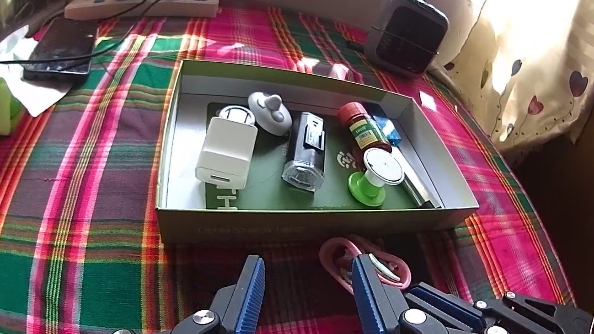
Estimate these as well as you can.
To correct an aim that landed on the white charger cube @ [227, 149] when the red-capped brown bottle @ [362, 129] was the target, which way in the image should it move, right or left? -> right
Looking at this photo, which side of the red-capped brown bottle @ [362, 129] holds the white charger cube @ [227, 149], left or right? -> left
